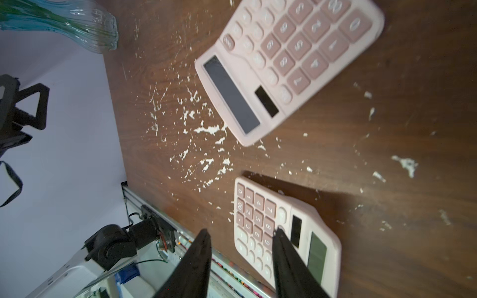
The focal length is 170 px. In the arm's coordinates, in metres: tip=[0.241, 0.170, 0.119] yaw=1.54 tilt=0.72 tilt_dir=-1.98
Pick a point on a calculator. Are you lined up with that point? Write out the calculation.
Calculator: at (267, 211)
Going straight down, the gripper lands at: (307, 177)
Gap right in the picture ≈ -0.036 m
Gap up in the picture ≈ -0.042 m
Picture right, in the arm's axes = (cos(yaw), sin(yaw)) = (cos(1.54), sin(1.54)) = (0.031, 1.000)
Picture up, in the arm's axes = (-sin(yaw), cos(yaw)) = (-1.000, 0.031)
Move = gap right · picture right + gap up · picture up = -0.036 · (0.031, 1.000) + (-0.042) · (-1.000, 0.031) = (0.041, -0.037) m
Target = tip + move = (0.241, 0.170) + (0.041, -0.037) = (0.282, 0.133) m
Length of the move = √(0.041² + (-0.037)²) = 0.055 m
Lined up (within 0.02 m)? 0.055 ≥ 0.02, so no
